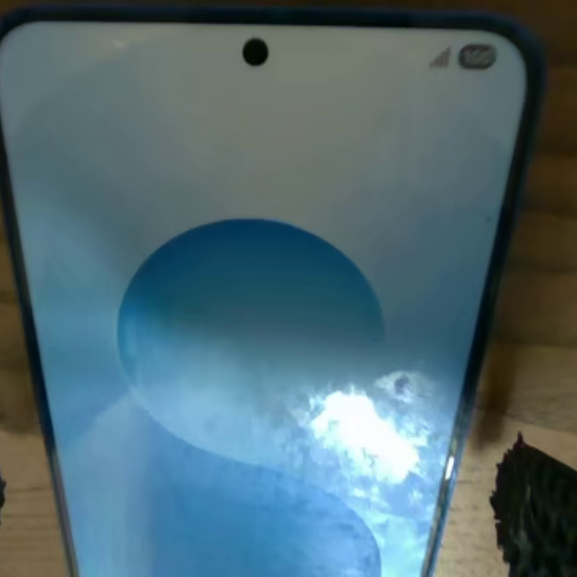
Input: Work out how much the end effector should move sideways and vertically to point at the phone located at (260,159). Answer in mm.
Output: Right by 2 millimeters, up by 56 millimeters
